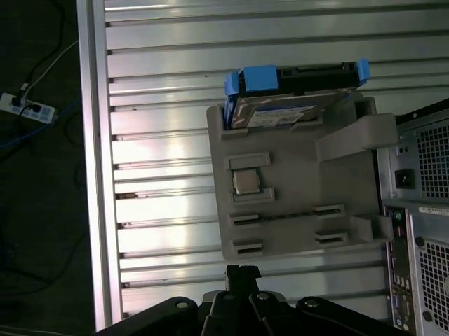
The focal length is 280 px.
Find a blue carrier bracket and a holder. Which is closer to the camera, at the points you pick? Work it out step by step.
Blue carrier bracket: at (256, 78), depth ~ 22.2 cm
Holder: at (287, 204), depth ~ 37.0 cm
Comparison: 22.2 < 37.0
Closer: blue carrier bracket
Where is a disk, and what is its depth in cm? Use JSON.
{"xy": [280, 115], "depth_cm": 29.7}
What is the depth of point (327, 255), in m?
0.377
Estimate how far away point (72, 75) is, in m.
1.217
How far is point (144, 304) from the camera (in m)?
0.369
